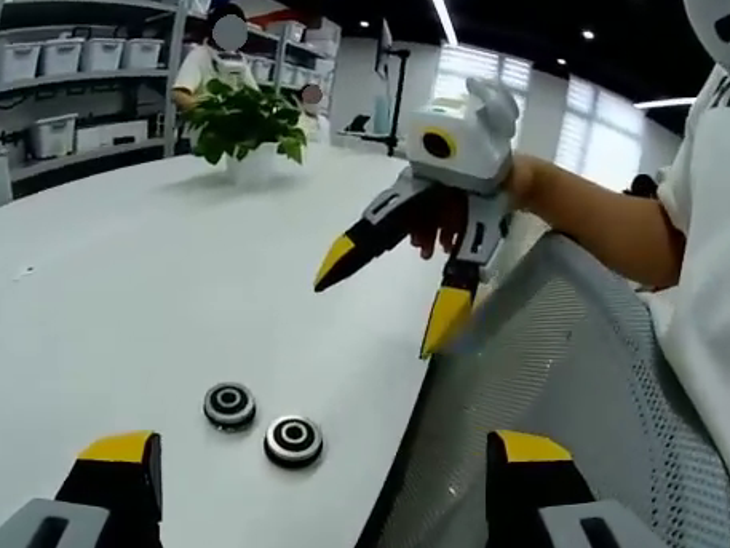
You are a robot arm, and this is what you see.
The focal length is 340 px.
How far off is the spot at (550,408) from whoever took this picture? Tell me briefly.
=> Its depth is about 20.2 centimeters.
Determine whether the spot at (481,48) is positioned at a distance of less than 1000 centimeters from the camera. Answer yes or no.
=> yes
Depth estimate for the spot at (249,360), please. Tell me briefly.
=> Close to 31.0 centimeters.
